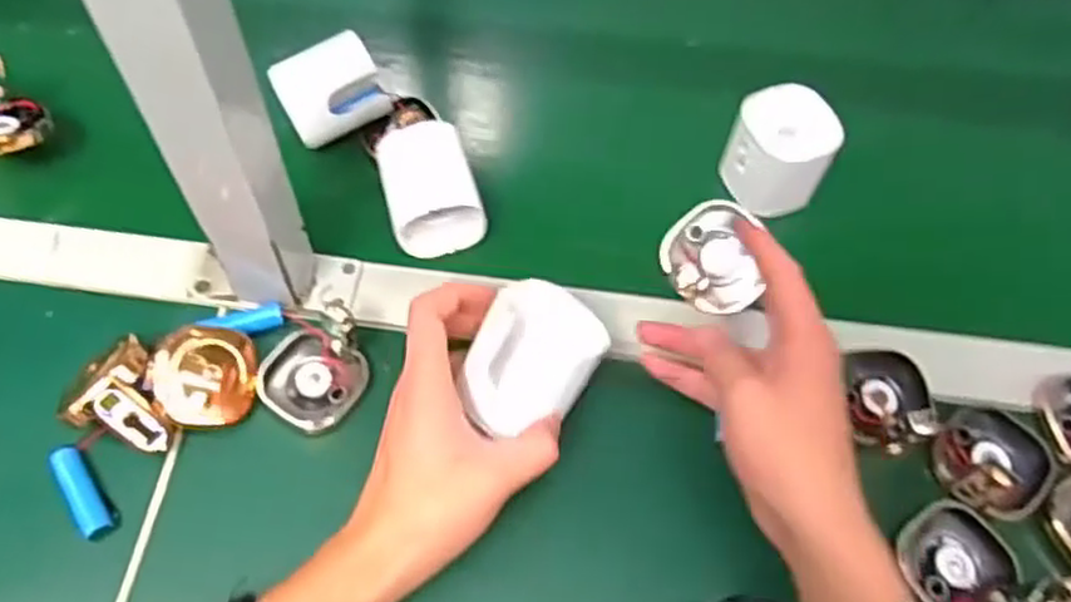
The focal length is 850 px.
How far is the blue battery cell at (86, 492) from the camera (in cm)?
44.1
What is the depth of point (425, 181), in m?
0.505
